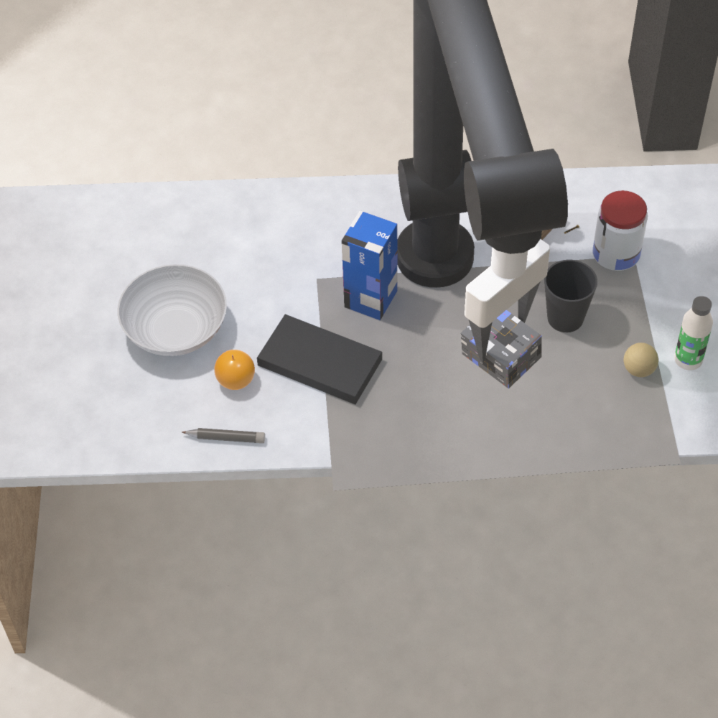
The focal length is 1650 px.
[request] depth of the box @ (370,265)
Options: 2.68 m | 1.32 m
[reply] 2.68 m
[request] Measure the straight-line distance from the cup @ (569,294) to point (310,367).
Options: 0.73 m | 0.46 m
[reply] 0.46 m
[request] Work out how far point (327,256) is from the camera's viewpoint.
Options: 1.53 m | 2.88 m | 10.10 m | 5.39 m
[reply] 2.88 m
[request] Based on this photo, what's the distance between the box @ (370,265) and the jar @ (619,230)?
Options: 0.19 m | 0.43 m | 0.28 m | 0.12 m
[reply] 0.43 m
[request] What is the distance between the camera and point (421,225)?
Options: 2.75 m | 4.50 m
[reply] 2.75 m
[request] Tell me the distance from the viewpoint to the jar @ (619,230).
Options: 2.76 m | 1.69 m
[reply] 2.76 m
